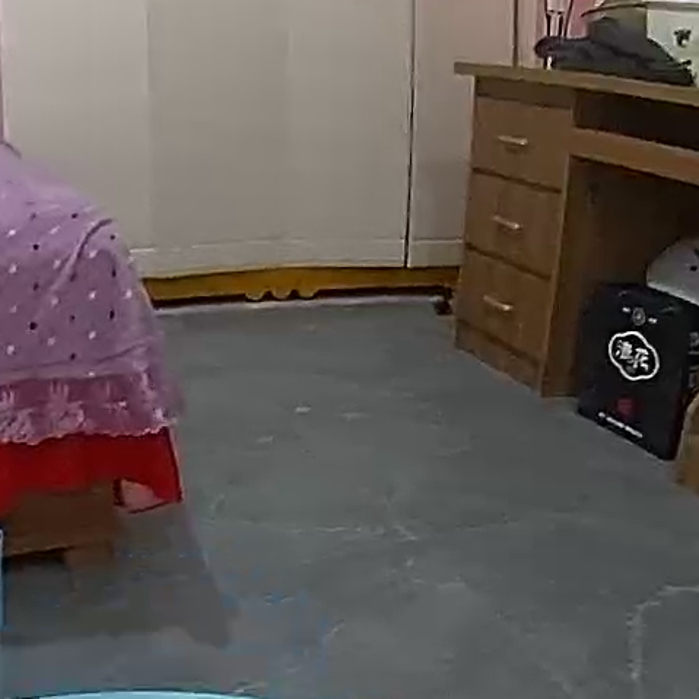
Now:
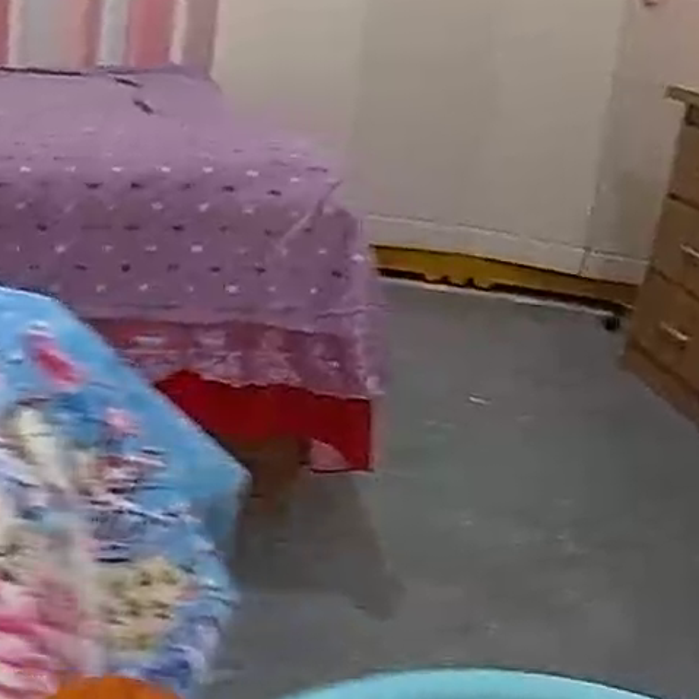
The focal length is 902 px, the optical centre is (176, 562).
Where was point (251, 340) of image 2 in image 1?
[41, 395]
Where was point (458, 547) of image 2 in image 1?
[294, 559]
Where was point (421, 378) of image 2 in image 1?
[247, 398]
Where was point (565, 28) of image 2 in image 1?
[350, 26]
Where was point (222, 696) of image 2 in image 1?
out of view
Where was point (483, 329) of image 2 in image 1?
[310, 337]
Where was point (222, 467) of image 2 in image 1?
out of view
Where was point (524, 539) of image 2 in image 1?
[362, 537]
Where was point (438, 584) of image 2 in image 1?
[275, 599]
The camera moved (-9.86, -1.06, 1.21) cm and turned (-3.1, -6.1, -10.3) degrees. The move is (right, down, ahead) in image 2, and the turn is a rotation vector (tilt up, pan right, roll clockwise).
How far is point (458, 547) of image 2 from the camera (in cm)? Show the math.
Match in image 1: (294, 559)
Lens distortion: too large to triangulate
Depth by eye ~ 127.4 cm
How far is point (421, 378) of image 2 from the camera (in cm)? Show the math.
Match in image 1: (247, 398)
Lens distortion: too large to triangulate
Depth by eye ~ 180.8 cm
